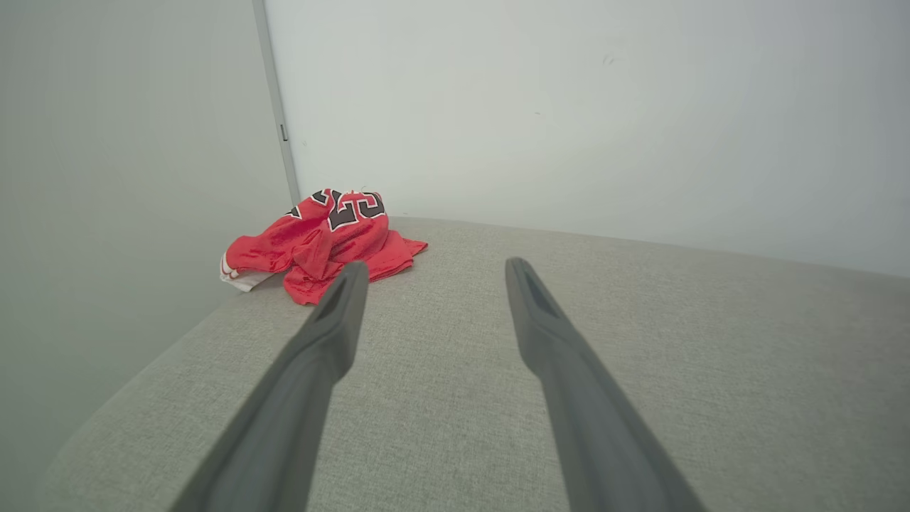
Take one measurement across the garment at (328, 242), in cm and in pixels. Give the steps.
Real size ≈ 19.3 cm
Opposite edges: (225, 281), (387, 221)
Size in the image = √((387 - 225)² + (281 - 221)²) = 173 px
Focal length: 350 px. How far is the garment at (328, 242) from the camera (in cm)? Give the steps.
Distance from the camera = focal length × real size / size in the image = 350 × 19.3 / 173 = 39.0 cm
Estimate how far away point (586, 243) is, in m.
0.486
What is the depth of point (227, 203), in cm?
64.4
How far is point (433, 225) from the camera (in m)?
0.550
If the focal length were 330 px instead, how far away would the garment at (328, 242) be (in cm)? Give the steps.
Distance from the camera = focal length × real size / size in the image = 330 × 19.3 / 173 = 36.8 cm
